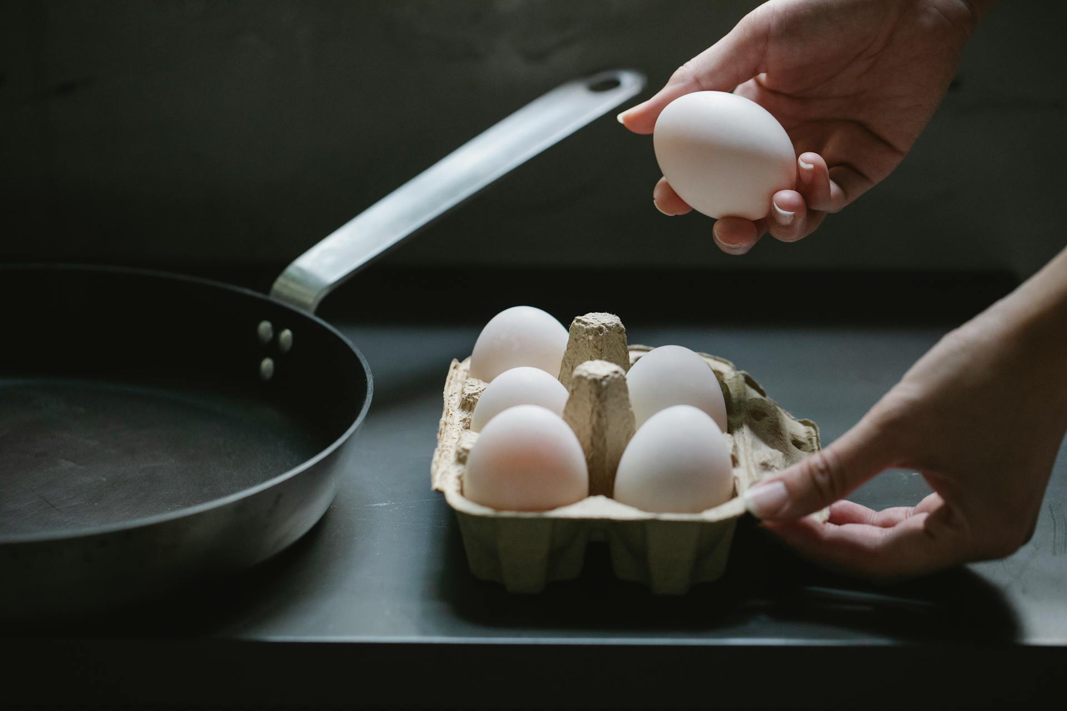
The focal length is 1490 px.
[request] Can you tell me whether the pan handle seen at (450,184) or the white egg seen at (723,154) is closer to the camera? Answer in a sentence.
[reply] Pretty sure it's the white egg.
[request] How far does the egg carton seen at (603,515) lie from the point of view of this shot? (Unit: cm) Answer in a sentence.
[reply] It's about 49.4 cm away.
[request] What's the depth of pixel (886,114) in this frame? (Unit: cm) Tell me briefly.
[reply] Roughly 67.1 cm from the viewpoint.
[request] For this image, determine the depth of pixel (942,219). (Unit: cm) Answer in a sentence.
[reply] It's roughly 86.6 cm from the lens.
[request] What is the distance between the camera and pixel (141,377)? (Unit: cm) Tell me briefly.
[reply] 71.0 cm or so.
